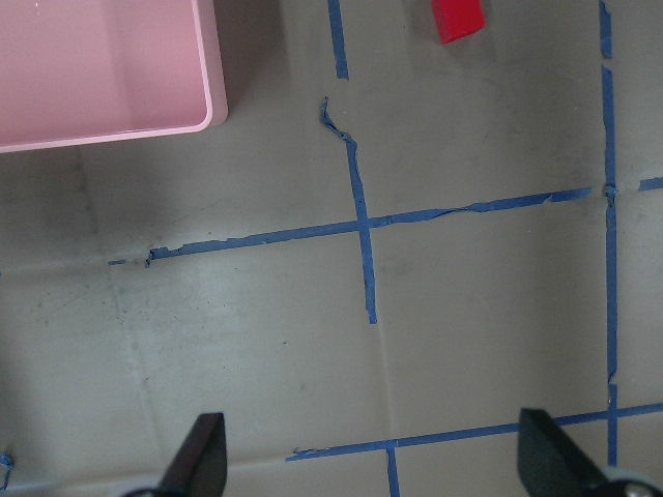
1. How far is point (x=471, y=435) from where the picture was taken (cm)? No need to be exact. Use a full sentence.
The camera sees point (x=471, y=435) at a depth of 51 cm.
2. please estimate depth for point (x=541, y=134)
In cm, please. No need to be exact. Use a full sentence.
Point (x=541, y=134) appears at a camera distance of 45 cm.
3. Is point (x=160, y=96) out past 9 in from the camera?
Yep
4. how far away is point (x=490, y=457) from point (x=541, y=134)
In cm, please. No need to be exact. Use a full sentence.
A straight line from point (x=541, y=134) to point (x=490, y=457) would be 34 cm long.
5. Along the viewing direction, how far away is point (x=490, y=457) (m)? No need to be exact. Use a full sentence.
Point (x=490, y=457) sits 0.52 m from the camera.
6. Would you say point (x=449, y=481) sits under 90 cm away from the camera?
Yep
